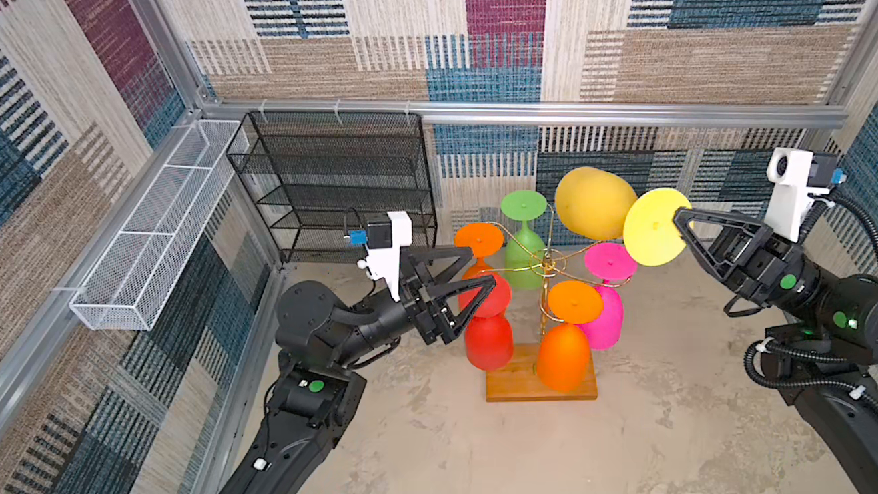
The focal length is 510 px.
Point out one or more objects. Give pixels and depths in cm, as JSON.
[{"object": "green wine glass", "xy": [524, 268], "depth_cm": 77.1}, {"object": "wooden rack base", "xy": [512, 382], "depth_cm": 99.4}]
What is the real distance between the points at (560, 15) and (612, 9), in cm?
8.7
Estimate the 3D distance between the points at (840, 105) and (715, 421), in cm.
64.5
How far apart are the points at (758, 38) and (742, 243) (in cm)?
61.0
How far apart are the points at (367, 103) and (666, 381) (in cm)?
79.3
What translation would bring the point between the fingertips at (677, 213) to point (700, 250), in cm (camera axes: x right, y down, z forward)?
2.4, 3.5, 0.4
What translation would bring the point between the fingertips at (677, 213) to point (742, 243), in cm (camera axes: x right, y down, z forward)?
6.4, 2.8, 0.1
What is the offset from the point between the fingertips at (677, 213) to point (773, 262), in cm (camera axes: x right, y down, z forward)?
7.7, 4.9, -2.9
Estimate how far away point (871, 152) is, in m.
0.900
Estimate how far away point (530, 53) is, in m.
0.904
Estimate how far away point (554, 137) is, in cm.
105.2
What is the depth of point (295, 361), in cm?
55.8
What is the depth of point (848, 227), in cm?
96.8
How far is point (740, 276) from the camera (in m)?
0.480
